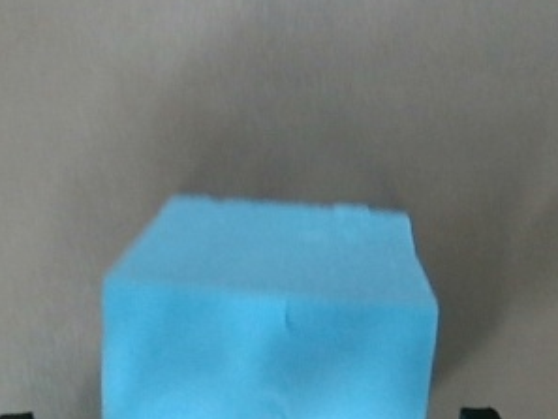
Prompt: Find the distance between the spot at x=361, y=239 and the camera. (Unit: metres) Digits only.
Response: 0.166

Prompt: what is distance between the spot at x=132, y=356 and the spot at x=423, y=166
(Unit: metres) Digits only.
Response: 0.084

Prompt: In three-dimensional space, how far apart are the spot at x=241, y=239 and the spot at x=211, y=91? (Unit: metres) Digits only.
Response: 0.040

Prompt: distance from camera to the spot at x=527, y=226? (Unit: metres) Digits only.
Response: 0.179

Prompt: What's the z-distance of the spot at x=132, y=356 from the camera? (Unit: metres) Digits only.
Response: 0.135

